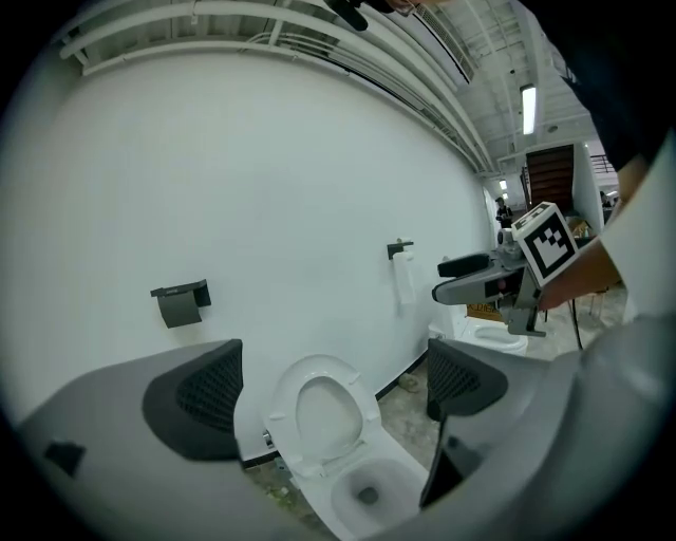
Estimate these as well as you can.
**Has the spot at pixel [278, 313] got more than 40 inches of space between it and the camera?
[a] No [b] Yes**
[a] No

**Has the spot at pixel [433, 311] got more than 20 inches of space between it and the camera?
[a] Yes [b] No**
[a] Yes

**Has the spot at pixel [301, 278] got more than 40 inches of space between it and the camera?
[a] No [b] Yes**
[a] No

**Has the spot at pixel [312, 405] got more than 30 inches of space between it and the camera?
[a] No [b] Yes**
[a] No

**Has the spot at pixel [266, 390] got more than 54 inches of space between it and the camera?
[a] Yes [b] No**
[b] No

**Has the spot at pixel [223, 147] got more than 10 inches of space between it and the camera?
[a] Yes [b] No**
[a] Yes

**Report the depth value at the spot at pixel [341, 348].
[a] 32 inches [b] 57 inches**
[a] 32 inches

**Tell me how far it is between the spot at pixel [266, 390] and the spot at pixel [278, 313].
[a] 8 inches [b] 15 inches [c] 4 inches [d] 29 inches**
[b] 15 inches

